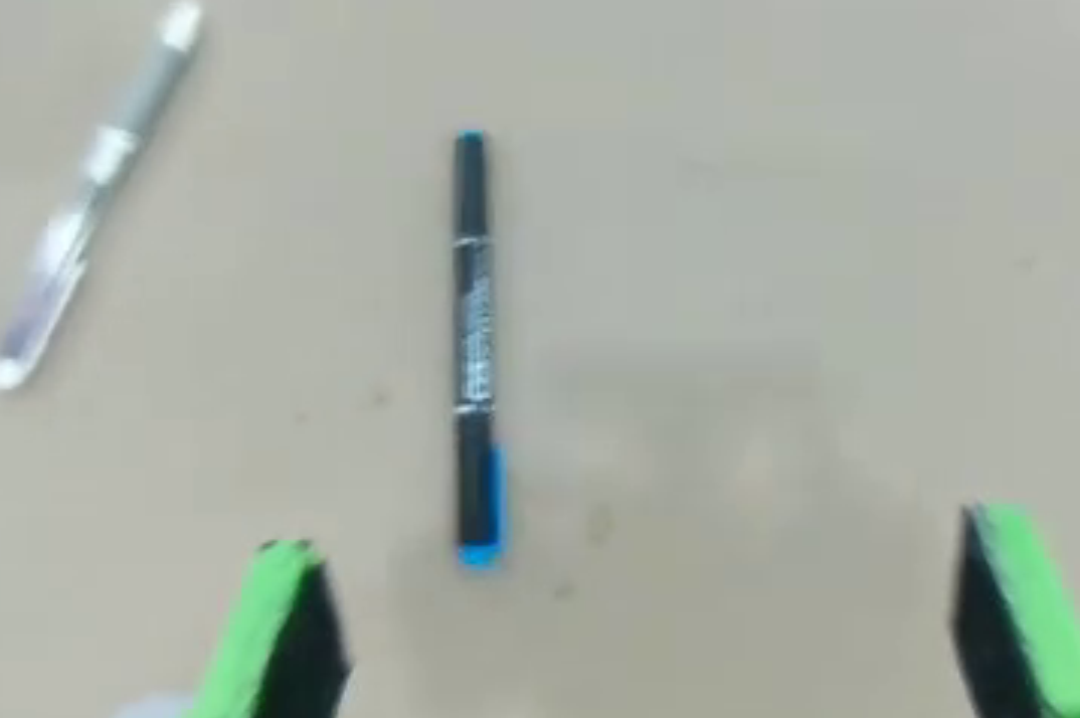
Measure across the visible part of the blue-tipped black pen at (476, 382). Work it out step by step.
Physical span ~ 13.1 cm
Edges: (470, 134), (481, 565)
Span in pixels = sqrt((481 - 470)**2 + (565 - 134)**2) = 431 px
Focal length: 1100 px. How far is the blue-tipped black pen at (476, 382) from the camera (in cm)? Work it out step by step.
Distance = focal length * physical span / span in pixels = 1100 * 13.1 / 431 = 33.4 cm
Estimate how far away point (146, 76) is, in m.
0.337
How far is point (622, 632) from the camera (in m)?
0.326
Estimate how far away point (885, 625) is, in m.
0.331
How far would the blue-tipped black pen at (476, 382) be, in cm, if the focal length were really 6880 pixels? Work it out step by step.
Distance = focal length * physical span / span in pixels = 6880 * 13.1 / 431 = 209.1 cm
